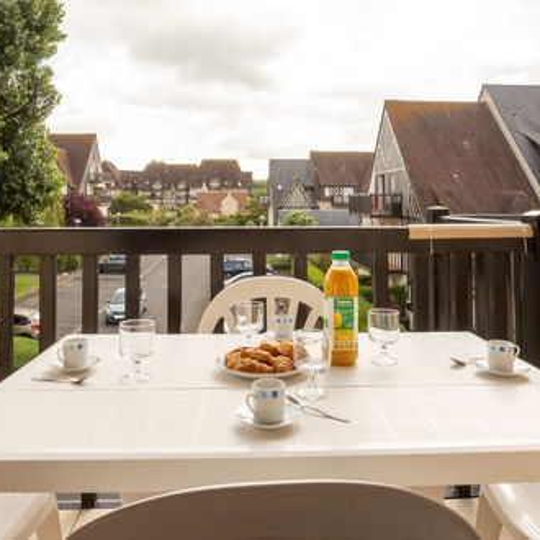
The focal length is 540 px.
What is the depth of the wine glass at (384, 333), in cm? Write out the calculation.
Edge pixels: (384, 307), (384, 365)
Actual size ≈ 12.4 cm
Apparent size = 365 − 307 = 58 px
Depth = focal length × actual size / apparent size = 540 × 12.4 / 58 = 115.4 cm
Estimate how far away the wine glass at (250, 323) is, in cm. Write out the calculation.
Edge pixels: (248, 300), (248, 346)
Actual size ≈ 10.6 cm
Apparent size = 346 − 300 = 46 px
Depth = focal length × actual size / apparent size = 540 × 10.6 / 46 = 124.4 cm
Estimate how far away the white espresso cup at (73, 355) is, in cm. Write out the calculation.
Edge pixels: (73, 335), (73, 370)
Actual size ≈ 7.1 cm
Apparent size = 370 − 335 = 35 px
Depth = focal length × actual size / apparent size = 540 × 7.1 / 35 = 109.5 cm
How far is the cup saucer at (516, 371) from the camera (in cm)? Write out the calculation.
Edge pixels: (473, 366), (530, 370)
Actual size ≈ 11.8 cm
Apparent size = √((530 − 473)² + (370 − 366)²) = 57 px
Depth = focal length × actual size / apparent size = 540 × 11.8 / 57 = 111.8 cm
